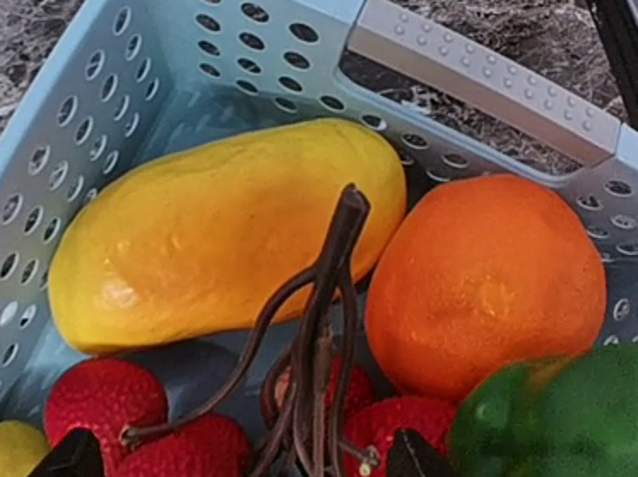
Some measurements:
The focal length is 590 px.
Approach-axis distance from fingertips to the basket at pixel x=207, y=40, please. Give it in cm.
12 centimetres.
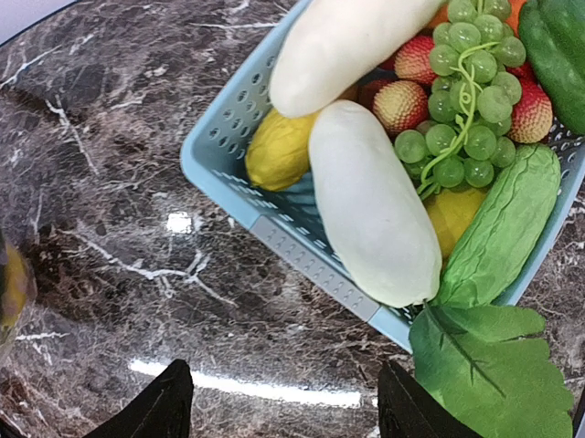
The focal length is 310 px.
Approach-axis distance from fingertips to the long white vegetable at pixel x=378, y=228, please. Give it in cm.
6 centimetres.
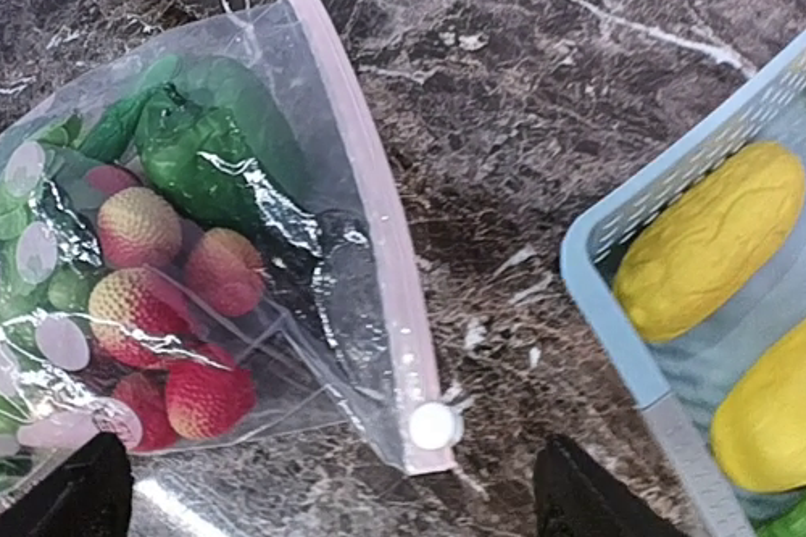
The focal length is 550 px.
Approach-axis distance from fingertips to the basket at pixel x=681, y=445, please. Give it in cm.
3 centimetres.
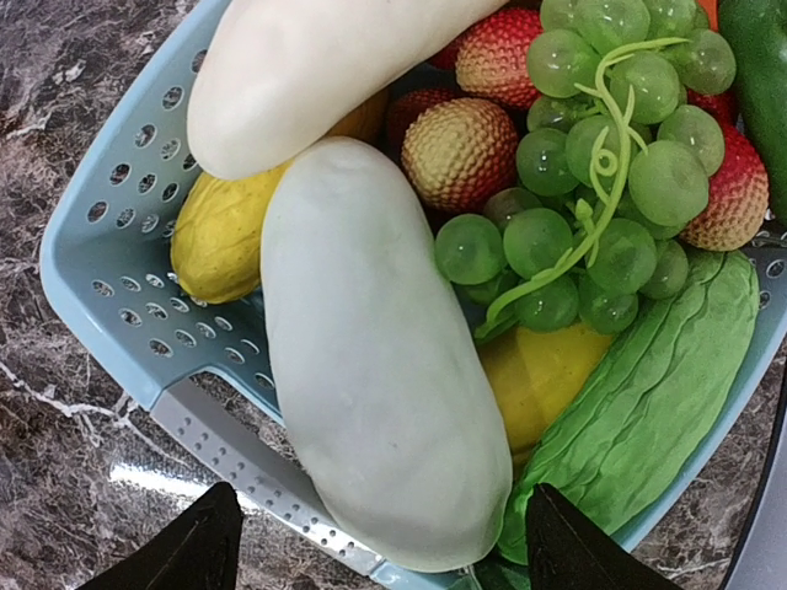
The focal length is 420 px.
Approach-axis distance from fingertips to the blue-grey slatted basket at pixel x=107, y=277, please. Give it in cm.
5 centimetres.
